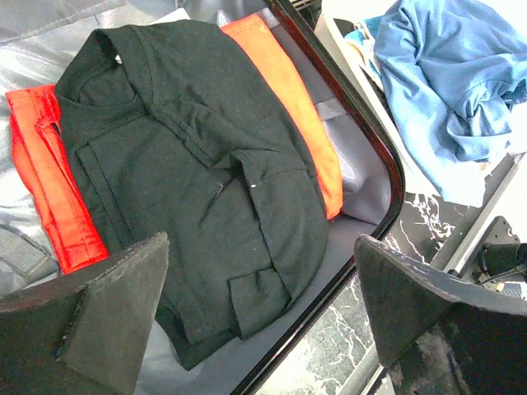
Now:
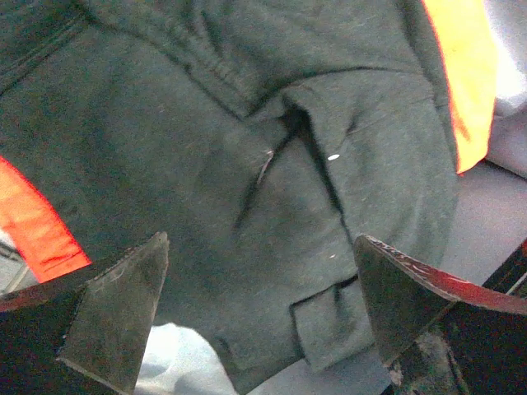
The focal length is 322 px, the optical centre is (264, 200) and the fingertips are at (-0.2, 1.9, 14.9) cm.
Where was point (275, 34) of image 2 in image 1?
[227, 131]
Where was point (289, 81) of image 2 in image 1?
[233, 150]
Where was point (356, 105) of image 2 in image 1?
[265, 164]
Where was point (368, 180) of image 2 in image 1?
[272, 203]
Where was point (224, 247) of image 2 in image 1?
[191, 236]
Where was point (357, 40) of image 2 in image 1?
[266, 138]
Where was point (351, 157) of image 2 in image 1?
[263, 189]
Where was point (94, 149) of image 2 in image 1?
[126, 176]
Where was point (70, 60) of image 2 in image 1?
[129, 130]
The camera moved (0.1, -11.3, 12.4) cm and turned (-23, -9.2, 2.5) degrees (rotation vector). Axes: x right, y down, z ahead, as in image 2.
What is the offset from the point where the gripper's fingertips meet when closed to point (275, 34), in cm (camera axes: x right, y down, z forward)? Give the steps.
Same point in image 1: (227, 131)
Lens distortion: small
Without the rotation = (227, 131) rotated by (23, 9.2, -2.5) degrees = (271, -24)
Shift in y = -24 − 34 = -58 px
Pixels from centre = -24 − 200 = -224 px
Depth = (focal length × move down − pixels from centre × move ahead) ÷ shift = (322 × (-11.3) − (-224) × 12.4) ÷ (-58) = (-3638.6 − (-2777.6)) ÷ (-58) = -861 ÷ (-58) = 14.8 cm
Right of the camera = (x − centre x) × depth ÷ focal length = (275 − 264) × 14.8 ÷ 322 = 0.5 cm
Down from the camera = (y − centre y) × depth ÷ focal length = (34 − 200) × 14.8 ÷ 322 = -7.6 cm
Offset = (right, down, depth) − fingertips = (0.5, -7.6, 14.8) − (-0.2, 1.9, 14.9) = (0.7, -9.5, -0.1) cm
Between the fingers? no
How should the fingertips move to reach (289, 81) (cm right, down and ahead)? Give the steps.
Same point in image 1: (233, 150)
Lens distortion: small
Without the rotation = (233, 150) rotated by (23, 9.2, -2.5) degrees = (279, 1)
Shift in y = 1 − 81 = -80 px
Pixels from centre = 1 − 200 = -199 px
Depth = (focal length × move down − pixels from centre × move ahead) ÷ shift = (322 × (-11.3) − (-199) × 12.4) ÷ (-80) = (-3638.6 − (-2467.6)) ÷ (-80) = -1171 ÷ (-80) = 14.6 cm
Right of the camera = (x − centre x) × depth ÷ focal length = (289 − 264) × 14.6 ÷ 322 = 1.1 cm
Down from the camera = (y − centre y) × depth ÷ focal length = (81 − 200) × 14.6 ÷ 322 = -5.4 cm
Offset = (right, down, depth) − fingertips = (1.1, -5.4, 14.6) − (-0.2, 1.9, 14.9) = (1.3, -7.3, -0.3) cm
Between the fingers? no
